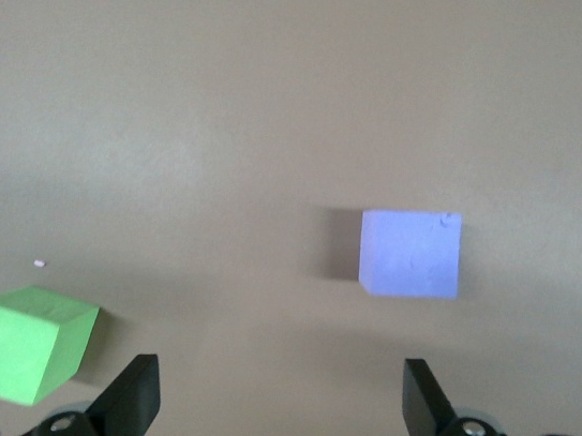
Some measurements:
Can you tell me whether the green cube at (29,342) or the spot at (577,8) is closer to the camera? The green cube at (29,342).
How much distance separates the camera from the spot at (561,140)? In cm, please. 35 cm.
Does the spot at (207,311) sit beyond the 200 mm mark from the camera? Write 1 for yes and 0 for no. 1
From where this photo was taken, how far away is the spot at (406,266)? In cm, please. 29 cm.
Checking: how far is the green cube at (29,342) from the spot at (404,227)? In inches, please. 11 in.
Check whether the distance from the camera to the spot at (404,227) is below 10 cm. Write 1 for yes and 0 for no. 0
